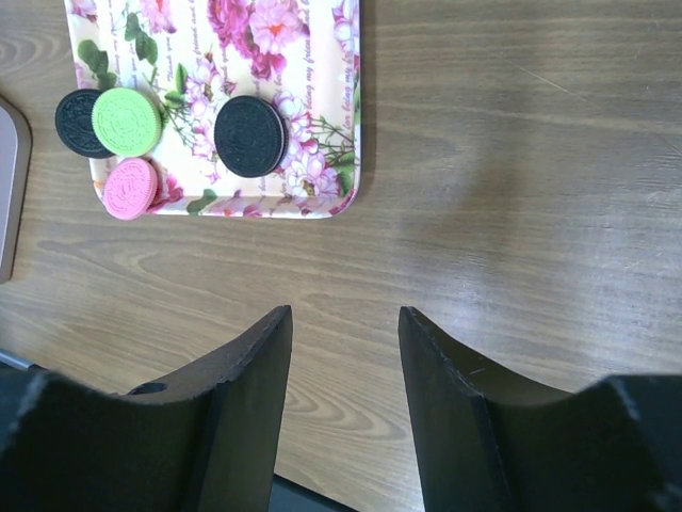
Query: To find the black round cookie at [249, 132] in the image after spotting the pink round cookie at [131, 186], should I look right or left?
Result: right
Query: When shrinking the frame from the right edge only, which survives the crop longest, the black round cookie at [249, 132] or the green round cookie at [126, 122]?
Result: the green round cookie
Query: For a narrow frame that holds only half the photo, right or left, which half should go in so the pink round cookie at [131, 186] is excluded?
Result: right
Query: Suppose the right side of the image were blacked out. Would the green round cookie at [126, 122] be hidden?
Result: no
